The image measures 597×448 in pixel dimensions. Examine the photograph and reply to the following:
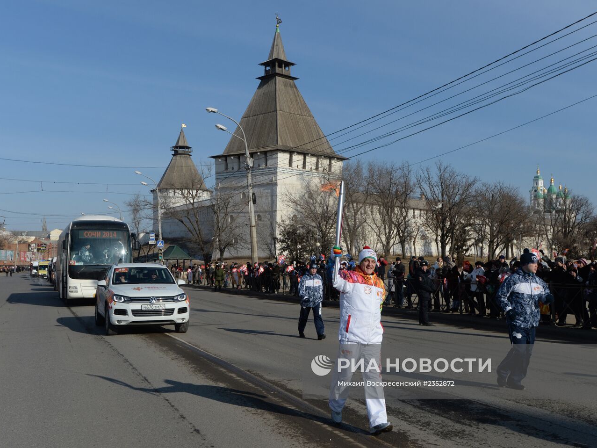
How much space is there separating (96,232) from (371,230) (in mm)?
48855

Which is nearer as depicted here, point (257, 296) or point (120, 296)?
point (120, 296)

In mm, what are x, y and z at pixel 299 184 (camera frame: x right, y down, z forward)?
(127, -5226, 76814)

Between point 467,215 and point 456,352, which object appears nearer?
point 456,352

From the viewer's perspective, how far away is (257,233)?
7585cm

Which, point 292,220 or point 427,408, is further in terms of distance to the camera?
point 292,220

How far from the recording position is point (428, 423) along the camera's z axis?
238 inches

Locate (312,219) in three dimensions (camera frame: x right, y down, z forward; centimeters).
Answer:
(139, -44, 5677)

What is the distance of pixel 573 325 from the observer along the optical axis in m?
14.8

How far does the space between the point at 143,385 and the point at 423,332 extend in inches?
323

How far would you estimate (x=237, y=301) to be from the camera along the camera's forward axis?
89.3 feet

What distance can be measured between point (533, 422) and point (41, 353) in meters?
8.78

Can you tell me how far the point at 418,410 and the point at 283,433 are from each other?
179cm

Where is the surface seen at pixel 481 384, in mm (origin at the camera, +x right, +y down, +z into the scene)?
(2603, 2275, 8130)

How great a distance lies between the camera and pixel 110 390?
7.74m

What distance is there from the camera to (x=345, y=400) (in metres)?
5.86

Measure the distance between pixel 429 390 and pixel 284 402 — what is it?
6.83 ft

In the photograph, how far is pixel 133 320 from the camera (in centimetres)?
1292

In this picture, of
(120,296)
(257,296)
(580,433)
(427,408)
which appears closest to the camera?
(580,433)

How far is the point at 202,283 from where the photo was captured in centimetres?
5231

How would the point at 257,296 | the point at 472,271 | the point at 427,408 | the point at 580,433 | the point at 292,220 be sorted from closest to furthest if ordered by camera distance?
1. the point at 580,433
2. the point at 427,408
3. the point at 472,271
4. the point at 257,296
5. the point at 292,220

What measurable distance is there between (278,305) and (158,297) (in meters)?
12.1

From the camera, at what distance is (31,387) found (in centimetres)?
792
